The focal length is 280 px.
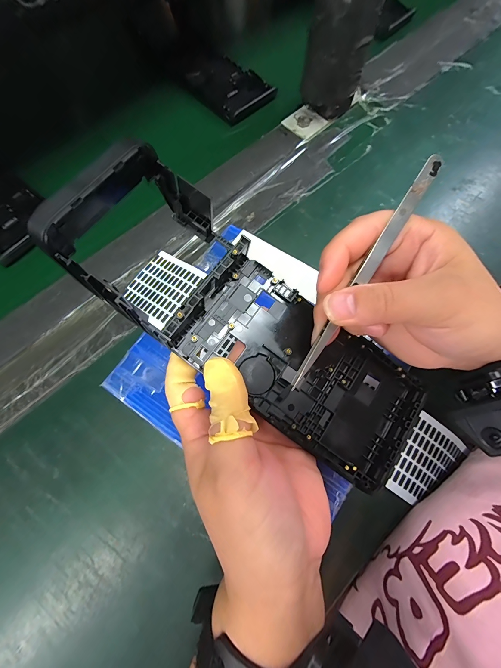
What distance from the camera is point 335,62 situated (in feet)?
0.915

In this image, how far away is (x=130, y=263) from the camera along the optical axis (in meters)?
0.275

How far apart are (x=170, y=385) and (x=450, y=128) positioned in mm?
434

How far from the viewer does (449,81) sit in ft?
1.216

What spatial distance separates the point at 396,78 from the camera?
365 mm

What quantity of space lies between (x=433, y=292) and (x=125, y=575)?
0.261 meters

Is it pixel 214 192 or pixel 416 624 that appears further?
pixel 214 192

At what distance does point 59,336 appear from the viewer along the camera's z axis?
0.823ft

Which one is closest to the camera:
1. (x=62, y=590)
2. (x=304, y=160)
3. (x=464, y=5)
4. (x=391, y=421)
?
(x=391, y=421)

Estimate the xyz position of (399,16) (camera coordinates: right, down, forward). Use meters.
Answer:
(0.209, -0.446, 0.400)

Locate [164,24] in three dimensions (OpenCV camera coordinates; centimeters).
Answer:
(-10.8, -38.7, 35.6)

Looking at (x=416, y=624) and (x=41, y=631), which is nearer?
(x=416, y=624)

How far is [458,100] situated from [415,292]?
403 mm

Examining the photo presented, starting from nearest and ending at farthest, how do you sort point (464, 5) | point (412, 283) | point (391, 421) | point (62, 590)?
point (412, 283) → point (391, 421) → point (62, 590) → point (464, 5)

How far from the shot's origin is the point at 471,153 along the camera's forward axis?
0.327 meters

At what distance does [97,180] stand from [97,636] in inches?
10.96

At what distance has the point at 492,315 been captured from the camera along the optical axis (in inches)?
5.22

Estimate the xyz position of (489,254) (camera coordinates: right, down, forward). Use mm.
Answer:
(241, -80, 288)

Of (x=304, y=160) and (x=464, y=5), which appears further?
(x=464, y=5)

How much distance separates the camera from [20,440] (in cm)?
22.4

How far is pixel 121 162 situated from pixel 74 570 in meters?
0.263

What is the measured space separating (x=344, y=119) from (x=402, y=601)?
17.71 inches

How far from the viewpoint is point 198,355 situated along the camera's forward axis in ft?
0.539
